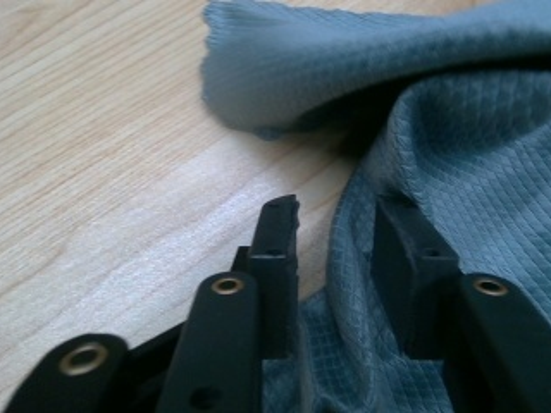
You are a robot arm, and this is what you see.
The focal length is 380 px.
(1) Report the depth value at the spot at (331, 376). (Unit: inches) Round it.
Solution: It's 3 inches away.
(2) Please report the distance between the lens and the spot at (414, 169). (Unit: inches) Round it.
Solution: It's 4 inches away.
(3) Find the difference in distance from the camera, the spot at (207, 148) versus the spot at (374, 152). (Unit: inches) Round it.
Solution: The spot at (207, 148) is 1 inch farther back.
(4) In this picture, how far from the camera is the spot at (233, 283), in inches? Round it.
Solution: 3 inches or so.
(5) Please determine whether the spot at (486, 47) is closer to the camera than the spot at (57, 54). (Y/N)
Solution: Y
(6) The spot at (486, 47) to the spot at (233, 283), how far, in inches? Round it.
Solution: About 3 inches.
